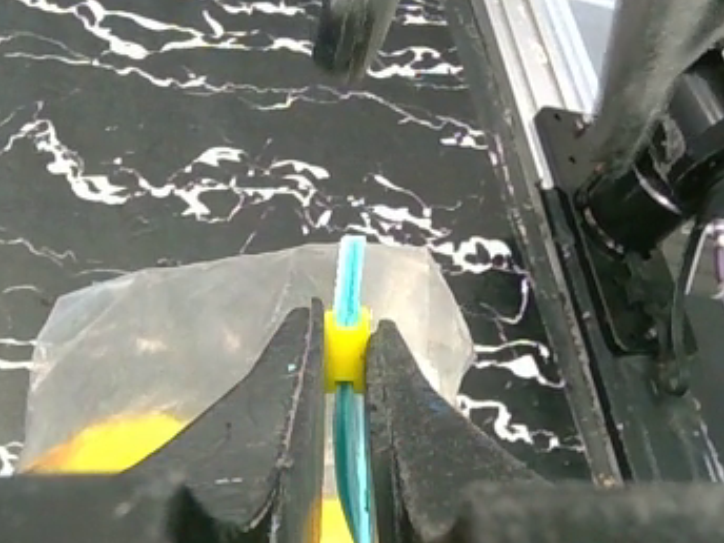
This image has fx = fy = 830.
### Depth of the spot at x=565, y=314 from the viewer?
51.8 centimetres.

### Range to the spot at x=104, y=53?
47.6 centimetres.

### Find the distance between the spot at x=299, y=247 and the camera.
46.1 centimetres.

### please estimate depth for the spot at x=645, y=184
50.6 centimetres.

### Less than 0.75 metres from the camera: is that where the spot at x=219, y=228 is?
Yes.

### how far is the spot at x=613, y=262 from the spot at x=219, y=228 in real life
26.5 centimetres.

